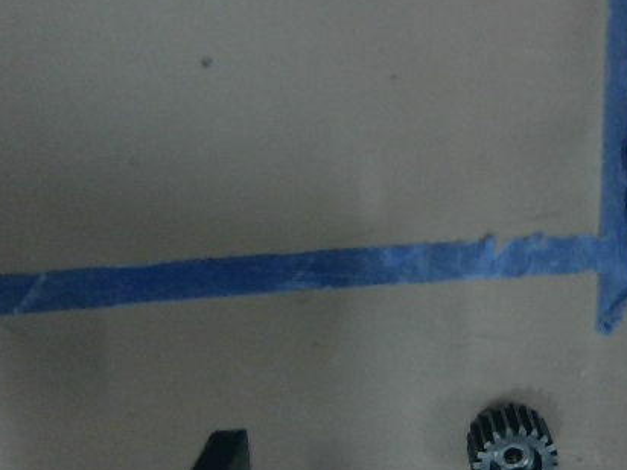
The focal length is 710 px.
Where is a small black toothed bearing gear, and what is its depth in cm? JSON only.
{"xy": [512, 449], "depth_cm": 17.9}
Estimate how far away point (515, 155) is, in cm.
16.5
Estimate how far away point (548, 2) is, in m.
0.157
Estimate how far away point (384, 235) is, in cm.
16.8
